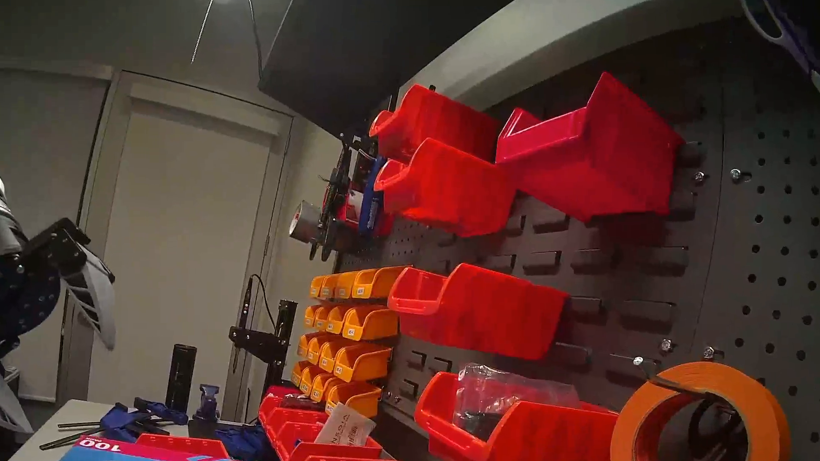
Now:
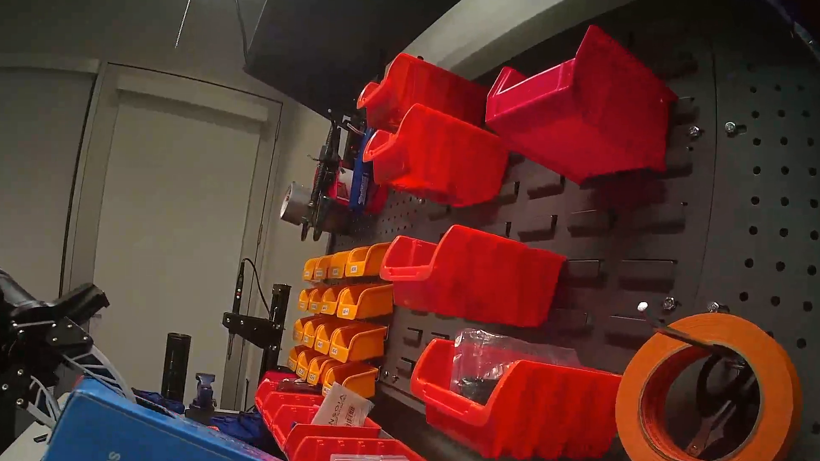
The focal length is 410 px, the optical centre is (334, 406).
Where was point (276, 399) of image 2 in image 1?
[280, 415]
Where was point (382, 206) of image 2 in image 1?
[390, 230]
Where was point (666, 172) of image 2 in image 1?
[669, 215]
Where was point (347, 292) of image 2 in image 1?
[353, 312]
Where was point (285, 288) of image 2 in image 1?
[291, 305]
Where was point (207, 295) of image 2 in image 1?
[214, 303]
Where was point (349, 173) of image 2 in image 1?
[358, 196]
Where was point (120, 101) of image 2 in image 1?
[133, 109]
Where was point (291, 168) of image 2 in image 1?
[300, 182]
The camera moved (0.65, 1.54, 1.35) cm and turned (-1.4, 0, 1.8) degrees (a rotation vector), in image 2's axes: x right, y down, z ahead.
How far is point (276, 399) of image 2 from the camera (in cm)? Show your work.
Match in image 1: (280, 415)
Lens distortion: small
With the camera's turn undone = (280, 415) rotated by (1.4, 0, -1.8) degrees = (280, 407)
Disparity in y = 407 - 399 = 8 px, too small to triangulate
Depth ≈ 79.8 cm
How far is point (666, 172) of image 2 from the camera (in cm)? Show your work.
Match in image 1: (669, 215)
Lens distortion: too large to triangulate
Depth ≈ 29.2 cm
